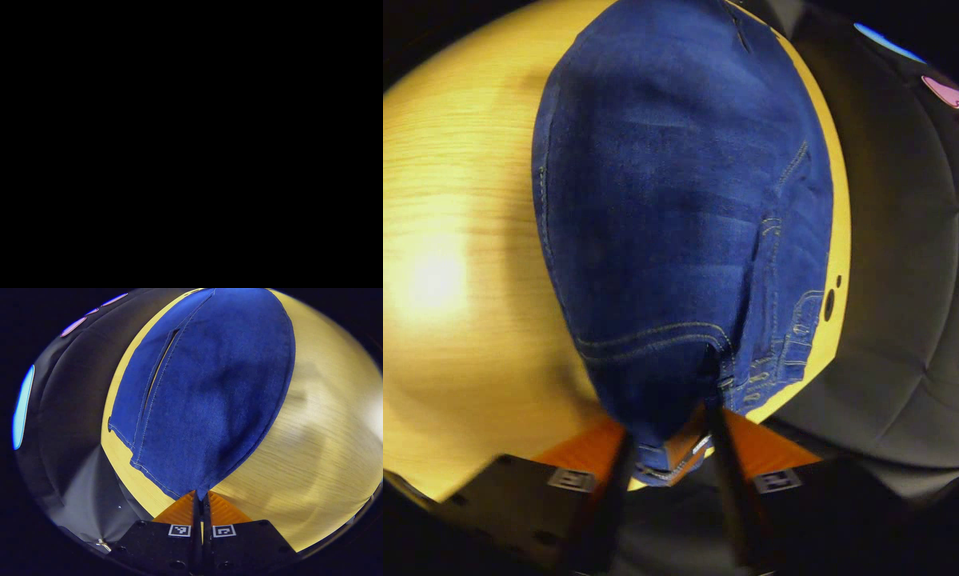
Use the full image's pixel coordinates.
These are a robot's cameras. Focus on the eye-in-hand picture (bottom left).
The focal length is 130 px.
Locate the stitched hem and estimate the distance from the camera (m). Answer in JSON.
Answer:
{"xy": [148, 476], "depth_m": 0.194}

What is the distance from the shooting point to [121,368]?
0.32m

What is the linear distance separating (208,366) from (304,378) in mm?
99

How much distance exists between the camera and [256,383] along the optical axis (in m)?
0.09

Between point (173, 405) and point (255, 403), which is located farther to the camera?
point (173, 405)

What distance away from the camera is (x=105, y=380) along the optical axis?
332mm

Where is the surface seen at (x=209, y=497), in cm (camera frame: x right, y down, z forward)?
(1.6, 7.5, 11.2)

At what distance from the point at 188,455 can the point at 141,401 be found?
13.4cm

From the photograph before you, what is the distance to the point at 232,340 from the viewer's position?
101 millimetres

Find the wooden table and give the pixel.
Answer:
[328,440]

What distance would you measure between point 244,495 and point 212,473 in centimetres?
4.4

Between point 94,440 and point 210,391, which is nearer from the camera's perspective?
point 210,391

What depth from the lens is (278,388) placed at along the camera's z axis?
0.272 ft

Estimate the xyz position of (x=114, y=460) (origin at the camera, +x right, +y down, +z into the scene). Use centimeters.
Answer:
(-22.9, 9.3, 32.1)

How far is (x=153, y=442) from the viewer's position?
0.584 feet

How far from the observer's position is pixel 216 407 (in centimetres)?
11.9

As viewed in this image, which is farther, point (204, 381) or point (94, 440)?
point (94, 440)

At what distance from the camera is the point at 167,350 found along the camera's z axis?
0.534 ft

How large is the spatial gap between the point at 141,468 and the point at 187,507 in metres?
0.14
